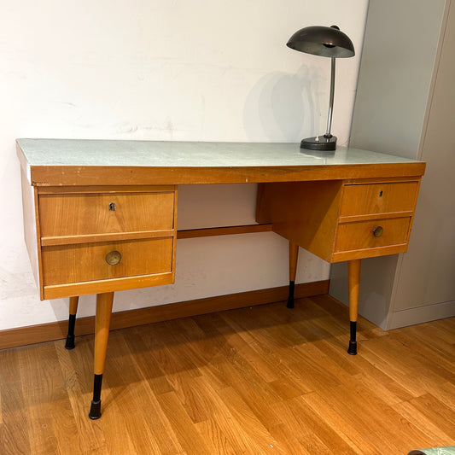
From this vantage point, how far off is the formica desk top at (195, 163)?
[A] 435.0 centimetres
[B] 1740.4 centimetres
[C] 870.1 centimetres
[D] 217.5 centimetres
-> D
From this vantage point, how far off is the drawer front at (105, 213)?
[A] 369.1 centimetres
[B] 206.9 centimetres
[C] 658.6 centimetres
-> B
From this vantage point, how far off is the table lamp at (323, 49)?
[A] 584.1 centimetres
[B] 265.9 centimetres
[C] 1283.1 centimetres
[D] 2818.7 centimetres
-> B
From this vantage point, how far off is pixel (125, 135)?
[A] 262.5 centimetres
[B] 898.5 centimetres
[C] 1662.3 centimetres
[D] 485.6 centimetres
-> A
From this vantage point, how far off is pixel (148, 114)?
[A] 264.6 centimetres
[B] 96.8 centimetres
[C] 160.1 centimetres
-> A
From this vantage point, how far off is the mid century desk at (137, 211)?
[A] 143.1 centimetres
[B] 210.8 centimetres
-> B
